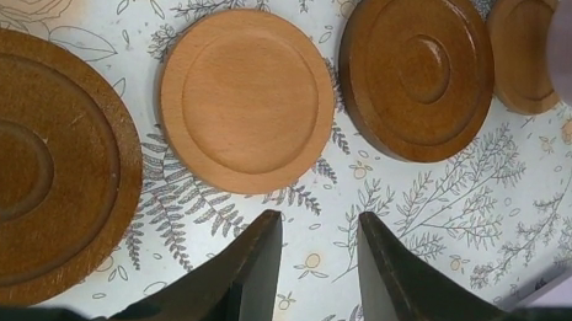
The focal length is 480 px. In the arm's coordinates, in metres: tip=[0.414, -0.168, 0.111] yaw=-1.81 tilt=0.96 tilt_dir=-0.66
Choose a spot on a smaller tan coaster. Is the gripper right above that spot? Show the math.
Smaller tan coaster: pixel (518, 22)
Spot straight below the gripper: (222, 192)
Gap right in the picture ≈ 0.203 m
Gap up in the picture ≈ 0.106 m
Picture right, in the arm's axes = (cos(yaw), sin(yaw)) = (cos(-1.81), sin(-1.81)) = (-0.237, -0.972)
Picture up, in the arm's axes = (-sin(yaw), cos(yaw)) = (0.972, -0.237)
Move = gap right × picture right + gap up × picture up = 0.203 × (-0.237, -0.972) + 0.106 × (0.972, -0.237) = (0.055, -0.222) m
Target = tip + move = (0.414, -0.168) + (0.055, -0.222) = (0.469, -0.390) m
Distance to move = √(0.055² + (-0.222)²) = 0.229 m
Lined up (within 0.02 m)? 0.229 ≥ 0.02, so no
